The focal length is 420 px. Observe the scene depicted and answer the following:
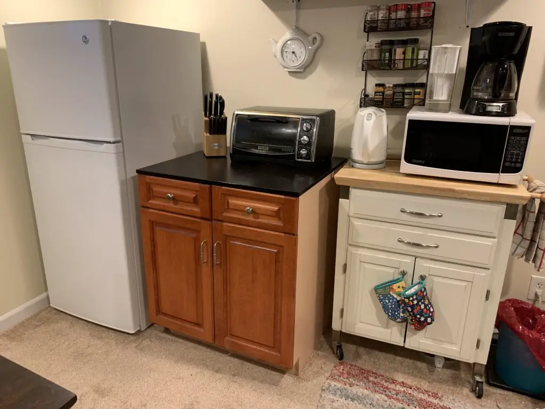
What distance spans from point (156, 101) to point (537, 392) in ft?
7.14

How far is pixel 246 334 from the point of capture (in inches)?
75.0

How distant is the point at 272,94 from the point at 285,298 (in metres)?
1.16

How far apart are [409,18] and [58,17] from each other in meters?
1.86

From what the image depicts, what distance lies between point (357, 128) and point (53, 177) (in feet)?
4.99

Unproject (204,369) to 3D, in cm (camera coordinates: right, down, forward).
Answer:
(-32, 79, 198)

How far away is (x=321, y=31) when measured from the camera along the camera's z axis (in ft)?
6.95

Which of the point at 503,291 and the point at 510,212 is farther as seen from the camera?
the point at 503,291

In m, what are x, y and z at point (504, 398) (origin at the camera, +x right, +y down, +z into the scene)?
(1.01, 0.85, 1.81)

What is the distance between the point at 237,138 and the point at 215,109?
23 cm

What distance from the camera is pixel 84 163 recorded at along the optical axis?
77.6 inches

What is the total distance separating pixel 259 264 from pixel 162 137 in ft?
2.80

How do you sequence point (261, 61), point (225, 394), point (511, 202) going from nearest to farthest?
point (511, 202)
point (225, 394)
point (261, 61)

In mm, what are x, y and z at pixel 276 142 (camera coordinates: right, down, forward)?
(19, -287, 1925)

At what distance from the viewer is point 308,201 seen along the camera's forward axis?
1.70 metres

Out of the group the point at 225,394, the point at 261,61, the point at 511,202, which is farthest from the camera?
the point at 261,61

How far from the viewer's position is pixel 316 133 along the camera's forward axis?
185cm

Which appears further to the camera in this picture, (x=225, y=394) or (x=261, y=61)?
(x=261, y=61)

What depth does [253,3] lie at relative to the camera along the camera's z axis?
2.22m

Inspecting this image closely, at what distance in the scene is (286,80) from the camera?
2.26 metres

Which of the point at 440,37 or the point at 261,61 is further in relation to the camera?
the point at 261,61

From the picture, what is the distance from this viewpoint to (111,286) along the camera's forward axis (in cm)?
214

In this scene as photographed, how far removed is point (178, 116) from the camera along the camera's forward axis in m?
2.19
